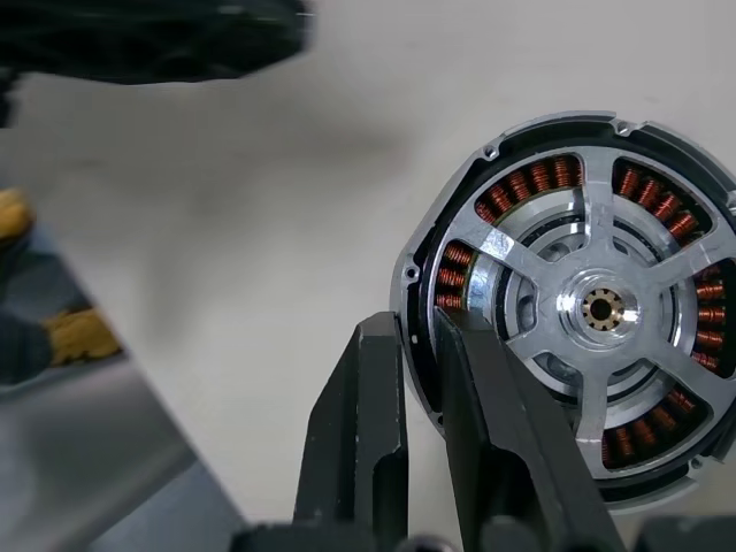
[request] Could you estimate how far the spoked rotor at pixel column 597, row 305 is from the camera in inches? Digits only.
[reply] 3.6
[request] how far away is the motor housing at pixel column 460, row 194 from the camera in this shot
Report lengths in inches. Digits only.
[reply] 4.0
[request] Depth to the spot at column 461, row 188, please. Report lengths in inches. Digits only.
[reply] 4.0
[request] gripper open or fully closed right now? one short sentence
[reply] It's partly open, with a gap between the two fingers.
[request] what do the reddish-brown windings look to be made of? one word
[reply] copper
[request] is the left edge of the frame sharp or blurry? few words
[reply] blurry, out of focus
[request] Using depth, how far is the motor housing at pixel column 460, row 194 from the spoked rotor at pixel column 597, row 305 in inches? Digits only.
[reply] 1.5
